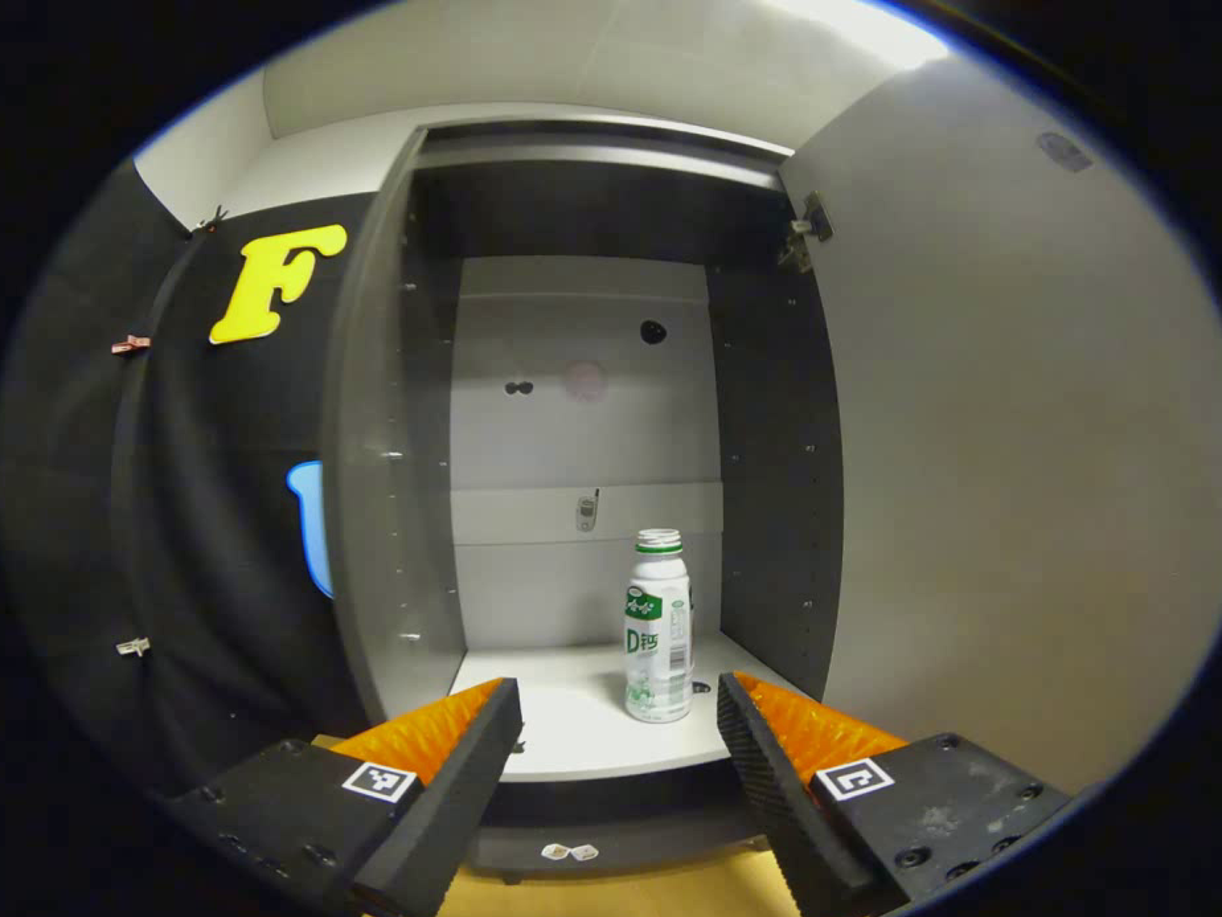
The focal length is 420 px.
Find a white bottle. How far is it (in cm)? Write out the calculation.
Pixel: (656, 593)
Opposite edges: (624, 625), (691, 625)
Size in the image = 691 - 624 = 67 px
Real size ~ 5.6 cm
Distance from the camera = focal length * real size / size in the image = 420 * 5.6 / 67 = 35.1 cm
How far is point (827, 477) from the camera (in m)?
0.34
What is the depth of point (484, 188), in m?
0.31
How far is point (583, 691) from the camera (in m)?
0.41
